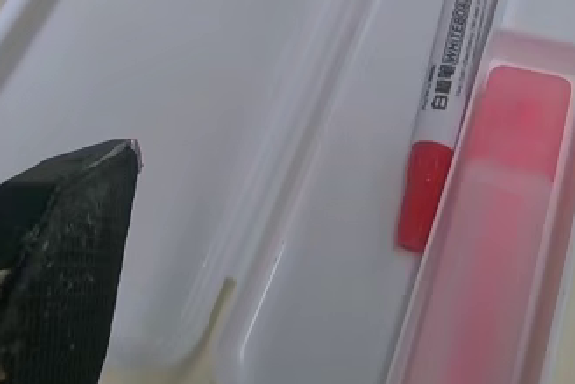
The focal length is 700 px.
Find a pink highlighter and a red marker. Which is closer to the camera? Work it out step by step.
Pink highlighter: pixel (470, 339), depth ≈ 18.7 cm
Red marker: pixel (458, 37), depth ≈ 22.6 cm
Comparison: 18.7 < 22.6
Closer to the camera: pink highlighter
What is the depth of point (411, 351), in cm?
19.0
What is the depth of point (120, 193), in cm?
9.6
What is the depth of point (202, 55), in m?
0.20
